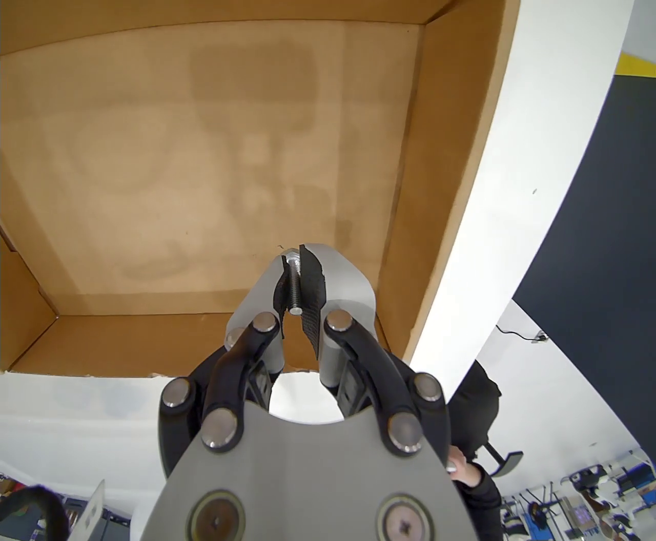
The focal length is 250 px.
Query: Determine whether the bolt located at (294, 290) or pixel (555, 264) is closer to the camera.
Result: bolt located at (294, 290)
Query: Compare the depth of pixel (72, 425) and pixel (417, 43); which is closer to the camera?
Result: pixel (417, 43)
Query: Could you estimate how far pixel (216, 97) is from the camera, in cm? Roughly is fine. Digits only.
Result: 14
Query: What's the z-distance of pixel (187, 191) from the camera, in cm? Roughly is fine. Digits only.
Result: 17
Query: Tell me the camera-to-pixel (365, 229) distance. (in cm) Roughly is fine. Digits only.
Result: 18
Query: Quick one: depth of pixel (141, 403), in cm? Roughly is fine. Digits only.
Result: 32
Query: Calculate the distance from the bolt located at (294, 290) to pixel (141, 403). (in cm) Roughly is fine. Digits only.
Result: 34
